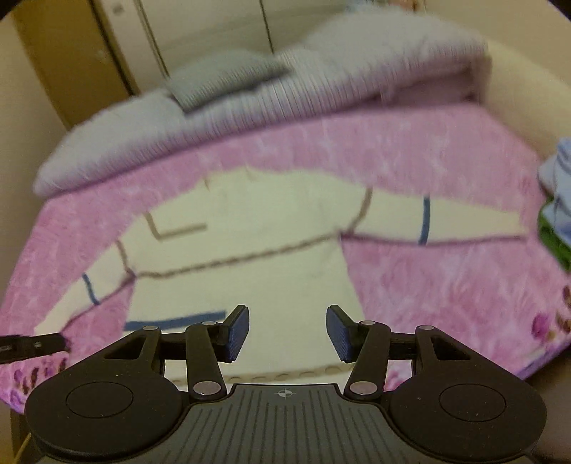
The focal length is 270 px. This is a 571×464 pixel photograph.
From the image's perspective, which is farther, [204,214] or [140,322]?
[204,214]

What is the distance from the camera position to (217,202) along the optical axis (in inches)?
24.47

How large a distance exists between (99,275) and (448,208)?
0.850 m

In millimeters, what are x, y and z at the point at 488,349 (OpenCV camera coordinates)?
(324, 165, 311)

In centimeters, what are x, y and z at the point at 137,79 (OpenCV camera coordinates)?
(-118.2, -132.2, 151.8)

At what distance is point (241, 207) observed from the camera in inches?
23.44

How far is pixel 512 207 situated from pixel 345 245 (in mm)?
426

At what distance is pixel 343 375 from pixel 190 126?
79.5 centimetres

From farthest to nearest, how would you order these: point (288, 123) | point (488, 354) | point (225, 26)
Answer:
point (225, 26)
point (288, 123)
point (488, 354)

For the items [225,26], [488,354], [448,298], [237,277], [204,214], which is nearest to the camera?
[488,354]

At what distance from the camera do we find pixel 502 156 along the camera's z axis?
1.774ft

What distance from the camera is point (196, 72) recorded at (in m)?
0.754

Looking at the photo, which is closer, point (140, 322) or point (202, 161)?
point (140, 322)

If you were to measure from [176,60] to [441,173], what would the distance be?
6.938ft

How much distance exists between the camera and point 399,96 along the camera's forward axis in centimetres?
75.8

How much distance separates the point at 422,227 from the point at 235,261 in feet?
1.226

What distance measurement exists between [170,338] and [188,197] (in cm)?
63.1

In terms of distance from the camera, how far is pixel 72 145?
87.7 centimetres

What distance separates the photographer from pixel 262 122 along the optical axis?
743mm

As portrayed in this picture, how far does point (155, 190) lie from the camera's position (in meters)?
0.711

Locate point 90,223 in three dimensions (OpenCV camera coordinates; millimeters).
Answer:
(-661, -79, 704)

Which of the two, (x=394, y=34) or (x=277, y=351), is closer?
(x=277, y=351)

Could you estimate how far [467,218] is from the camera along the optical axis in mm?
465
